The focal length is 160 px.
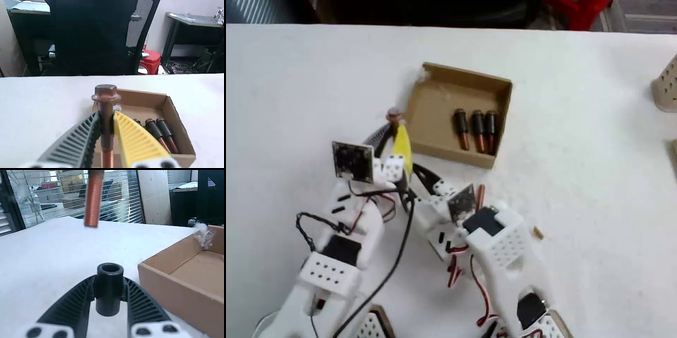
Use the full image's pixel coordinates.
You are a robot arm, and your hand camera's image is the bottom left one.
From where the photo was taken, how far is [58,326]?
74mm

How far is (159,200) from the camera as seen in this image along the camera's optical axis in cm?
106.2

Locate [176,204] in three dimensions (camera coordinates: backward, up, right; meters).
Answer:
(-1.201, 0.372, 0.479)

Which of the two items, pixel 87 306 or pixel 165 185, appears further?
pixel 165 185

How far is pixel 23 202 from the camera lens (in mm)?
666

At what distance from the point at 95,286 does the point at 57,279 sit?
15.9 centimetres

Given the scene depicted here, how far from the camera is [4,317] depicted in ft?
0.63

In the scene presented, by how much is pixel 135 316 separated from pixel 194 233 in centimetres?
17.2

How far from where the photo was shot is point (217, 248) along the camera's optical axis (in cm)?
22.1

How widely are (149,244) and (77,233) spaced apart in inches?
9.27

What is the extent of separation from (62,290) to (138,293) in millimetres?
152

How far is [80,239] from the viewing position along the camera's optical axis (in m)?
0.42

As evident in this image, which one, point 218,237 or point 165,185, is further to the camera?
point 165,185

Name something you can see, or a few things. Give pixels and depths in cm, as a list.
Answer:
- sleeve (108, 292): 11.0 cm

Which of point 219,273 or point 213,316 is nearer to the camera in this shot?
point 213,316

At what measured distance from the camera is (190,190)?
108.8 cm

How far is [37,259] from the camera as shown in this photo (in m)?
0.34

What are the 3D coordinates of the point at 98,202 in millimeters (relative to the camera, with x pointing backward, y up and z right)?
(-86, 28, -7)
